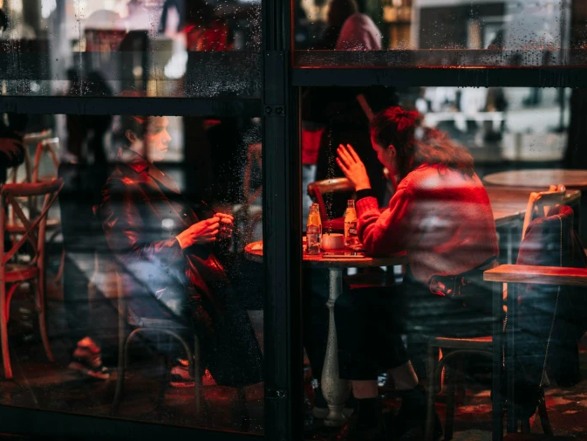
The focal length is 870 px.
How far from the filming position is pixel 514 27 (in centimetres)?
316

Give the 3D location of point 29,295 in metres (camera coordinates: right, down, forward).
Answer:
(-1.54, 0.44, 5.05)

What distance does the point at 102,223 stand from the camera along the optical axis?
429cm

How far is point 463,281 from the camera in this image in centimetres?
371

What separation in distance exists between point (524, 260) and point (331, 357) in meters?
0.91

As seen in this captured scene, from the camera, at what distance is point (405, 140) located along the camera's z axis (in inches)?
150

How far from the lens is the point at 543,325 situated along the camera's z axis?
3.52 meters

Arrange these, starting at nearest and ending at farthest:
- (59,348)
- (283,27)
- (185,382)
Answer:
(283,27) → (185,382) → (59,348)

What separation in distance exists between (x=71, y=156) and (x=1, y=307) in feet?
3.01

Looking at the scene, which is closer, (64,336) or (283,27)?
(283,27)

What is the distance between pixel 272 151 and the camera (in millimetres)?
3356

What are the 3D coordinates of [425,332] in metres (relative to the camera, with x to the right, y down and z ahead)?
(0.57, 0.48, 3.75)

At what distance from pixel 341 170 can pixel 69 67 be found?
124cm

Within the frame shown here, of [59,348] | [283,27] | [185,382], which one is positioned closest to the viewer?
[283,27]

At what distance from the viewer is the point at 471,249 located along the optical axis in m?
3.72

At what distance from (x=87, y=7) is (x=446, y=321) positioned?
79.4 inches

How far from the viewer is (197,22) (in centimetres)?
348

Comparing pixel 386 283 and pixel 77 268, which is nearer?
pixel 386 283

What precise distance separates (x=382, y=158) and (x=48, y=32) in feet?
5.02

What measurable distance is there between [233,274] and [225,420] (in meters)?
0.64

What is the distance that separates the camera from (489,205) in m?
3.74

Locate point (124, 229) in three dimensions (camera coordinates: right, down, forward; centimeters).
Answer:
(-82, 4, 420)
